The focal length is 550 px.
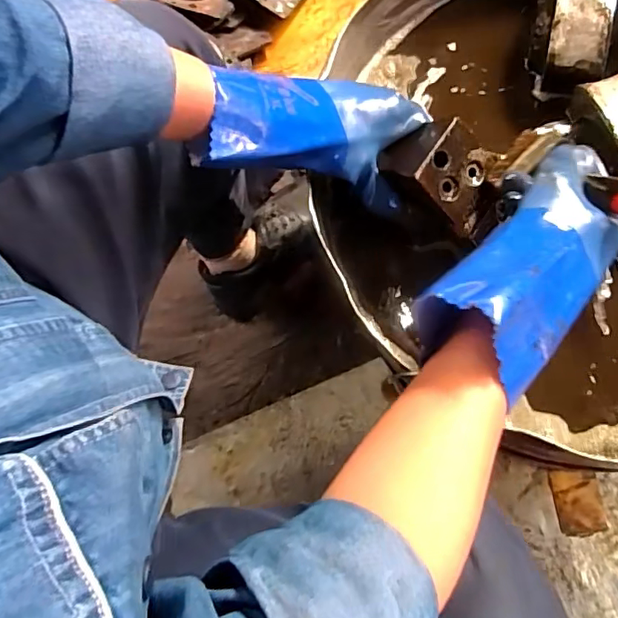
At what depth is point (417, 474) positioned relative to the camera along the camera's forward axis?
0.960 feet

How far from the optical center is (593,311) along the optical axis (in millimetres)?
487

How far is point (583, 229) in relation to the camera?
0.341 meters

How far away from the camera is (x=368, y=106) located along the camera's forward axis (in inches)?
18.95

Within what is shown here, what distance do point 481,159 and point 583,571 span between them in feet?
1.836

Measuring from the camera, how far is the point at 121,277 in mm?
527

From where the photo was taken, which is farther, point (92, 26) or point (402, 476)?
point (92, 26)

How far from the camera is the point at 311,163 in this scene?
477 mm

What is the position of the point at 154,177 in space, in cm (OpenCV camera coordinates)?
(-13.3, -12.1, 51.7)

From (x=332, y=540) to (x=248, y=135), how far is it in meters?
0.293

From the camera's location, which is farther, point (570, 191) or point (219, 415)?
point (219, 415)

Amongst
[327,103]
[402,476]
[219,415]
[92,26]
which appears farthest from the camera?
[219,415]

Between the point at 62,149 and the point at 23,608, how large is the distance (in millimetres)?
258

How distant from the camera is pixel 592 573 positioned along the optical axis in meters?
0.698

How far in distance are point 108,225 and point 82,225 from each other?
20mm

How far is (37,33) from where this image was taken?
0.316m

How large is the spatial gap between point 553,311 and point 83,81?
0.313m

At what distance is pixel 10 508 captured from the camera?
0.751ft

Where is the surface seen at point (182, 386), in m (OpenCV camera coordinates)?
(-0.101, 0.062, 0.515)

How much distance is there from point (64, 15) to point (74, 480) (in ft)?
0.842

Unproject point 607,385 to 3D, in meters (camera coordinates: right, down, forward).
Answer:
(0.278, 0.071, 0.478)

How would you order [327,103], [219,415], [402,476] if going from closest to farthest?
[402,476]
[327,103]
[219,415]
